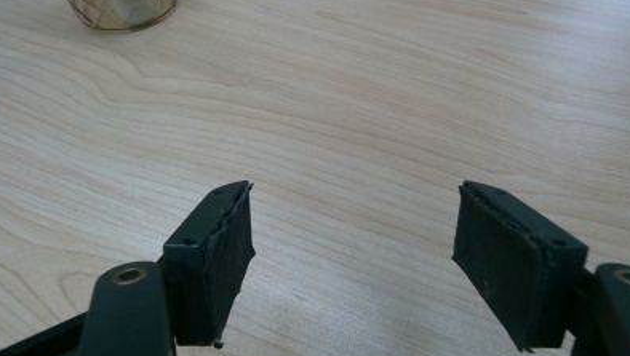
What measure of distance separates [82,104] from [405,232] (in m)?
0.196

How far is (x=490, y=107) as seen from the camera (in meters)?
0.195

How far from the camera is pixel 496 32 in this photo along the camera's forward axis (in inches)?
9.24

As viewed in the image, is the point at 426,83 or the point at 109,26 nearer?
the point at 426,83

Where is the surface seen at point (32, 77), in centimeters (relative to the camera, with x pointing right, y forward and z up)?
(-17.7, 22.2, 6.3)

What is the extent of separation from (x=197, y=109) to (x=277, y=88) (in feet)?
0.157

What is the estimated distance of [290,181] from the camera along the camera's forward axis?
17.1cm

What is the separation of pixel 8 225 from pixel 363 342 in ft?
0.548

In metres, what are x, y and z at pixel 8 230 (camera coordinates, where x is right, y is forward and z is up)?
(-0.139, 0.160, -0.024)

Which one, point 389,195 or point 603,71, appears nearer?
point 389,195

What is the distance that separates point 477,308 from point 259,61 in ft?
0.605

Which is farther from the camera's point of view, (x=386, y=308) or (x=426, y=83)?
(x=426, y=83)

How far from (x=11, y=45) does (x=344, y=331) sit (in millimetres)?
285

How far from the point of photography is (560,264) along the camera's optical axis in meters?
0.065

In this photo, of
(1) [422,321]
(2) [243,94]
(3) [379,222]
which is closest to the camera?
(1) [422,321]

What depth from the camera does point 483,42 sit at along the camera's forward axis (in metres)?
0.229

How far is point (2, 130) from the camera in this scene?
0.196 metres

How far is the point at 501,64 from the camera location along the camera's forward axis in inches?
8.47

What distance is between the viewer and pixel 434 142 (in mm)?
181

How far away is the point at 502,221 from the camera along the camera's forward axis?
79 mm

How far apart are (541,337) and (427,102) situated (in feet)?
0.492

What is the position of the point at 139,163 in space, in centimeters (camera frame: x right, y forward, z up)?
(-9.0, 18.0, 0.7)

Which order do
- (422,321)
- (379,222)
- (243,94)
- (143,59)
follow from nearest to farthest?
(422,321), (379,222), (243,94), (143,59)
